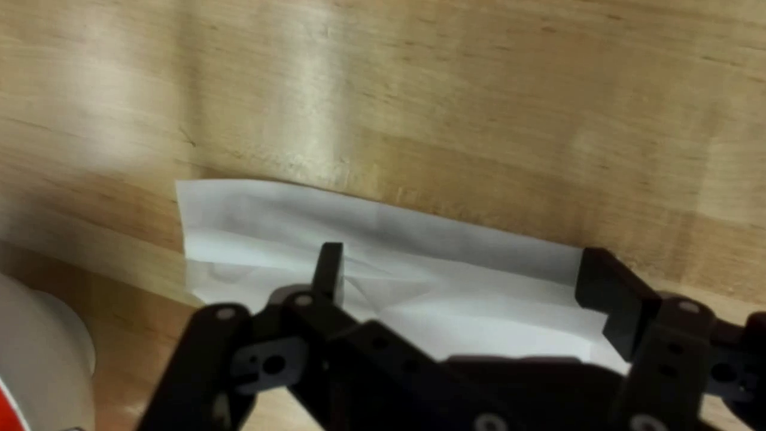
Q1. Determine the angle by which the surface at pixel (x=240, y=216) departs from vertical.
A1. 86 deg

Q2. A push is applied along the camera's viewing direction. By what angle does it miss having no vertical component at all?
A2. 70 deg

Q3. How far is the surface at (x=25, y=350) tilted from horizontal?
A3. 62 deg

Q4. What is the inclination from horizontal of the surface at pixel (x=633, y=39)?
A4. 0 deg

